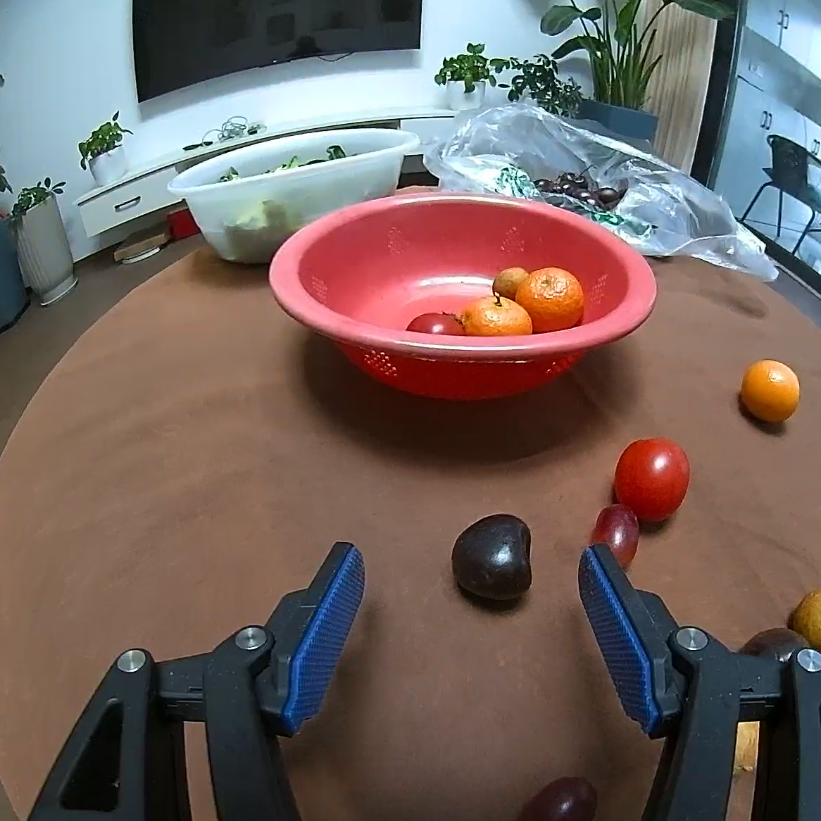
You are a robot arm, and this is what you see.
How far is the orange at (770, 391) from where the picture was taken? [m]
0.198
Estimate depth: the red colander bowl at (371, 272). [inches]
10.3
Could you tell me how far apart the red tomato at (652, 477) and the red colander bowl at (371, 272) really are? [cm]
21.0
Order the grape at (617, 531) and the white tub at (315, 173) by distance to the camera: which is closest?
grape
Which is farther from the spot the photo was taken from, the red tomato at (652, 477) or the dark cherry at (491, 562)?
red tomato
